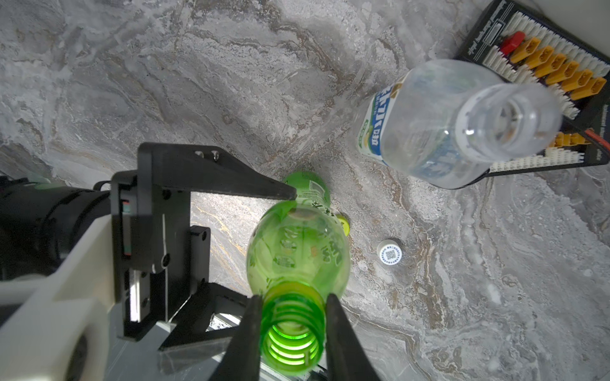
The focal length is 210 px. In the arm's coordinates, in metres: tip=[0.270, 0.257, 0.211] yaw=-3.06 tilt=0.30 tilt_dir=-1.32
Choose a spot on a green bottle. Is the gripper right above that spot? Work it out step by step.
Green bottle: at (297, 294)
Going straight down, the gripper lands at: (297, 308)
Offset right in the picture: about 0.001 m
Offset up in the picture: about 0.009 m
Picture right, in the arm's axes = (cos(yaw), sin(yaw)) = (cos(-3.06), sin(-3.06)) = (-0.997, -0.082)
Picture up, in the arm's axes = (-sin(yaw), cos(yaw)) = (0.082, -0.997)
Move = offset right * picture right + offset up * picture up = 0.001 * (-0.997, -0.082) + 0.009 * (0.082, -0.997) = (0.000, -0.009) m
Target = tip + move = (0.270, 0.257) + (0.000, -0.009) = (0.270, 0.248) m
Distance to move = sqrt(0.000^2 + (-0.009)^2) = 0.009 m
Lined up (within 0.02 m)? 0.009 < 0.02, so yes
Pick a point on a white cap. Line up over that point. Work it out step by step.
White cap: at (388, 249)
Going straight down, the gripper lands at: (297, 308)
Offset right in the picture: about 0.114 m
Offset up in the picture: about -0.061 m (as if seen from straight overhead; perspective puts the point's pixel above the landing spot)
Picture right, in the arm's axes = (cos(yaw), sin(yaw)) = (cos(-3.06), sin(-3.06)) = (-0.997, -0.082)
Picture up, in the arm's axes = (-sin(yaw), cos(yaw)) = (0.082, -0.997)
Move = offset right * picture right + offset up * picture up = 0.114 * (-0.997, -0.082) + (-0.061) * (0.082, -0.997) = (-0.119, 0.051) m
Target = tip + move = (0.270, 0.257) + (-0.119, 0.051) = (0.151, 0.308) m
Distance to move = sqrt((-0.119)^2 + 0.051^2) = 0.129 m
Lined up already (within 0.02 m)? 0.129 >= 0.02, so no
